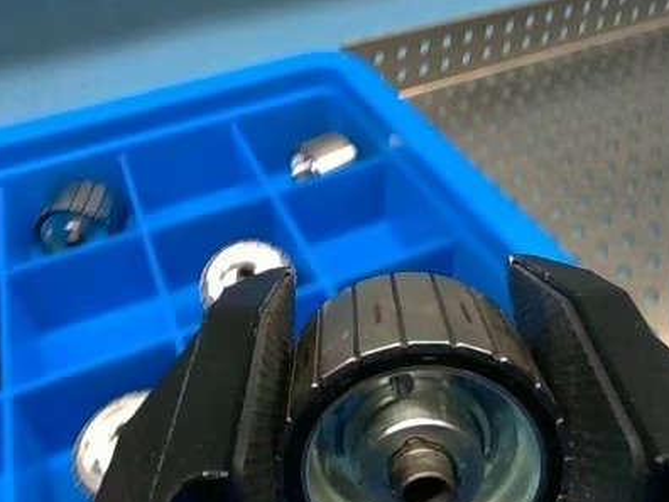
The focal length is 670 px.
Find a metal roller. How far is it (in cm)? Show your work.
Pixel: (423, 448)
Edge pixels: (286, 431), (561, 431)
Apparent span = 561 − 286 = 275 px
True span ≈ 3.1 cm
Depth = focal length × true span ÷ apparent span = 670 × 3.1 ÷ 275 = 7.6 cm
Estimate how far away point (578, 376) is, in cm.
7.2
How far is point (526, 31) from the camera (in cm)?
41.3
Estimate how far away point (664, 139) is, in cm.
36.0
